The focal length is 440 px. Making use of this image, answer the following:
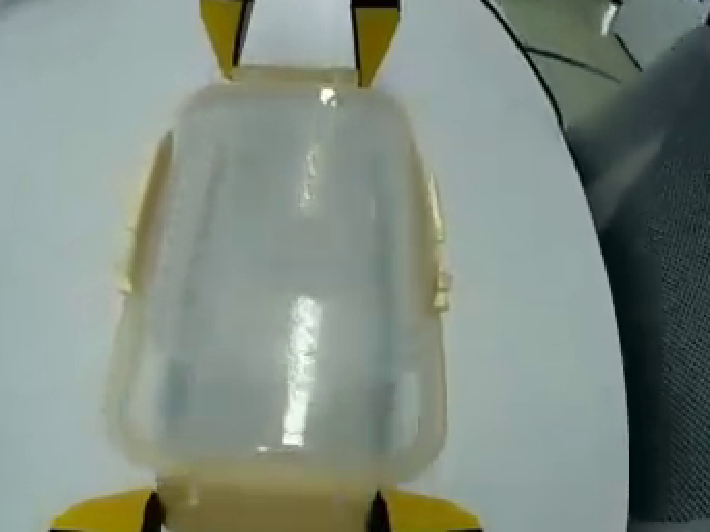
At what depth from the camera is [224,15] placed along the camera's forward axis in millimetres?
180

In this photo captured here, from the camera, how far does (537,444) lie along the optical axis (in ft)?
0.69

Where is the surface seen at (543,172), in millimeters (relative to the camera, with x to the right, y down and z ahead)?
(146, -71, 309)

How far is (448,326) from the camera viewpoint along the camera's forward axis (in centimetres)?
23.6

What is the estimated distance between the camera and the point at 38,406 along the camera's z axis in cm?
17.8

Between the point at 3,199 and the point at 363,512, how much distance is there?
0.997 ft

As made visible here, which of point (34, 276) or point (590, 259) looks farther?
point (590, 259)

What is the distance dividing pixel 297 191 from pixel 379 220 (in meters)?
0.04

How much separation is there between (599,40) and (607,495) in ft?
9.25

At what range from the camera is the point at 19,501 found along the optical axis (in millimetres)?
151

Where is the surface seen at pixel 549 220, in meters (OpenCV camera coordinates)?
(0.138, -0.033, 0.286)

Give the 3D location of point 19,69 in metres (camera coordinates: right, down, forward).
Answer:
(-0.317, -0.203, 0.304)

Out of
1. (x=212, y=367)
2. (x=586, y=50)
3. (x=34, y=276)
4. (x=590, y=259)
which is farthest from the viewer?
(x=586, y=50)

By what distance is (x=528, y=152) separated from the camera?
12.47 inches

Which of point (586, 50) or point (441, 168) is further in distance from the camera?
point (586, 50)

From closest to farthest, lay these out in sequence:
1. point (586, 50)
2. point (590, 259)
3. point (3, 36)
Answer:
point (590, 259)
point (3, 36)
point (586, 50)

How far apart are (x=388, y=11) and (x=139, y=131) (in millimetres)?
193

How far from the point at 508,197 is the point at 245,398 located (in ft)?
0.72

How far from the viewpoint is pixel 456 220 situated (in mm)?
272

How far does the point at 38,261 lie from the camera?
21.7 cm

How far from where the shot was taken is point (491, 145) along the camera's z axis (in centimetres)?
31.2

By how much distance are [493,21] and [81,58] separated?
0.43 meters

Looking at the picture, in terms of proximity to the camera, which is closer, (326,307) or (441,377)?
(326,307)
